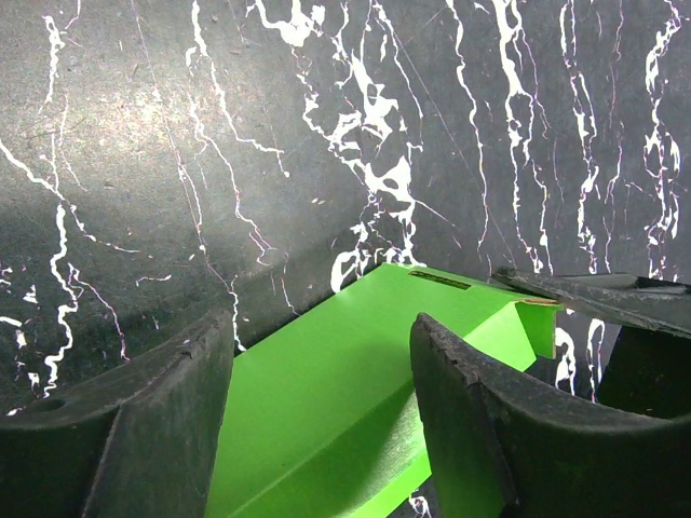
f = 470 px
* **depth reading for pixel 371,272:** 22.2 cm
* **depth order pixel 649,186 vs pixel 313,146 - farther:** pixel 649,186
* **depth at pixel 129,163:** 16.6 cm
* **point-to-point distance pixel 600,247–pixel 313,146:** 23.8 cm
* **depth of pixel 123,323:** 17.2 cm
* **sensor-to-pixel 258,104 distance:** 19.0 cm
* **pixel 600,247 distance to camera:** 33.6 cm
